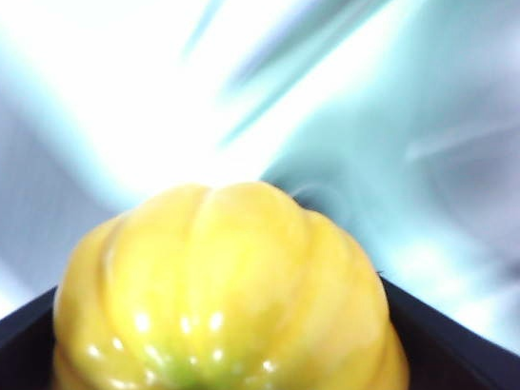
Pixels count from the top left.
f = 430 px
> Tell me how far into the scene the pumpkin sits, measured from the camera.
0.079 metres
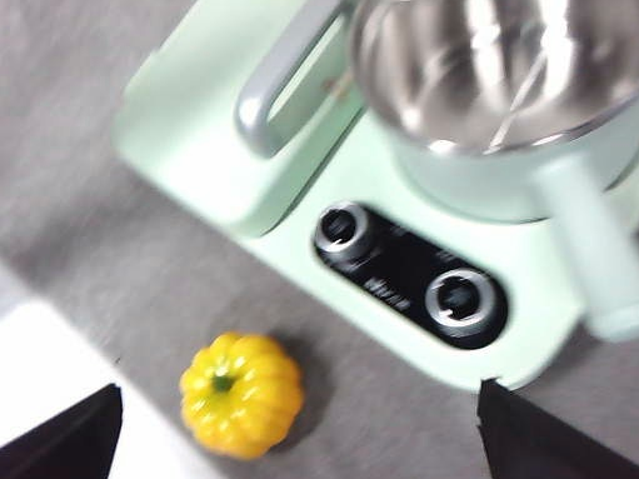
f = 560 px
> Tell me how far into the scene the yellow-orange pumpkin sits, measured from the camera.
0.357 metres
